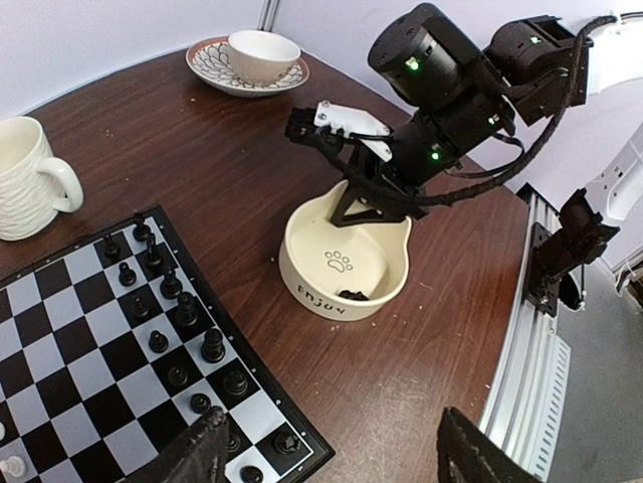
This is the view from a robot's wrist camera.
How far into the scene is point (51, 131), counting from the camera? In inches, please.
12.8 inches.
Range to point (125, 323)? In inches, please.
9.1 inches.
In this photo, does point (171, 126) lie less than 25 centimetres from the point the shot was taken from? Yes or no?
No.
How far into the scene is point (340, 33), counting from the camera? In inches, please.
25.3 inches.
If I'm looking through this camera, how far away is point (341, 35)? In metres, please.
0.645 metres.
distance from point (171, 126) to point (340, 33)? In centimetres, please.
46.4 centimetres.
